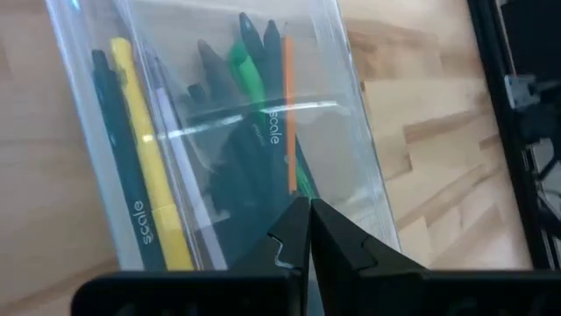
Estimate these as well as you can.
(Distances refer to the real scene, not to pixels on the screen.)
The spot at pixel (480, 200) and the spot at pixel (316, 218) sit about 32.5 cm from each other.
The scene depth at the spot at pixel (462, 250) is 28.5 cm.
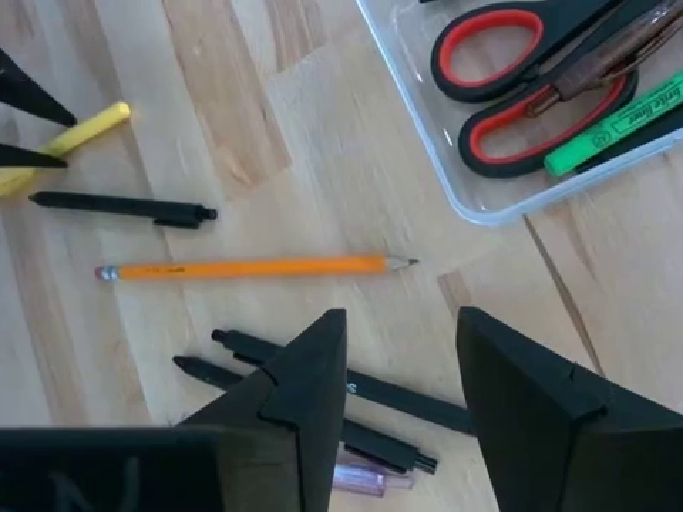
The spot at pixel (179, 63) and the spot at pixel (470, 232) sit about 19.4 cm from each other.
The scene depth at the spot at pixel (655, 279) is 16.9 cm.
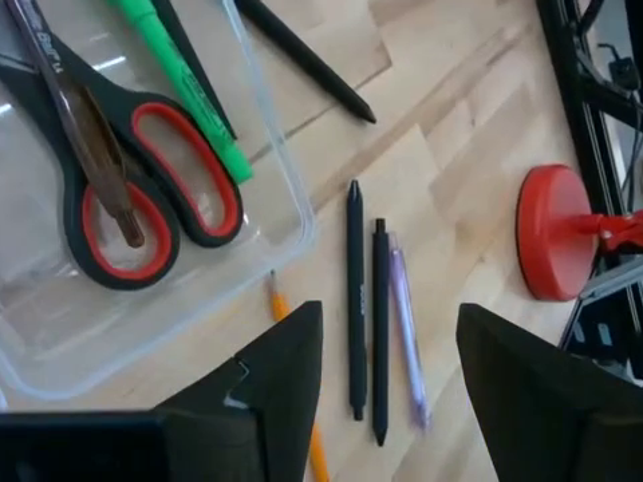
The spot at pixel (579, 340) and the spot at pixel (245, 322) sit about 72.6 cm from each other.
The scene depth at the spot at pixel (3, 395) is 16.0 cm.
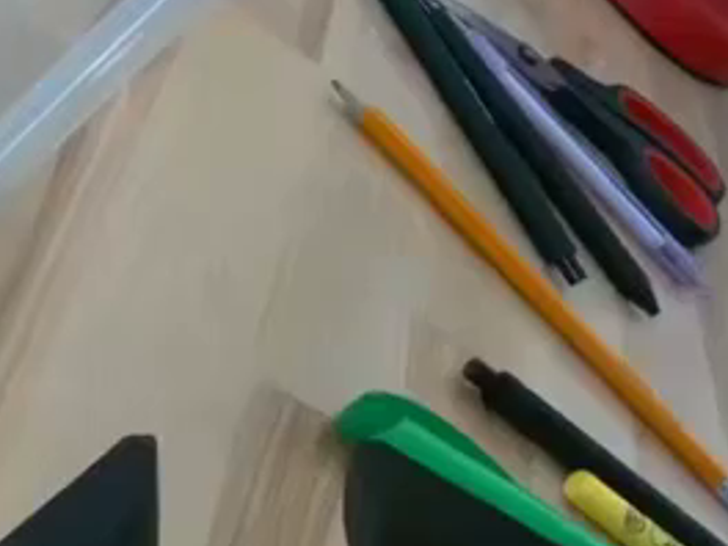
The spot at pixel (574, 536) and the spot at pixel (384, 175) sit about 11.9 cm from each other.
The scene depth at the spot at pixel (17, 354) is 16.6 cm.
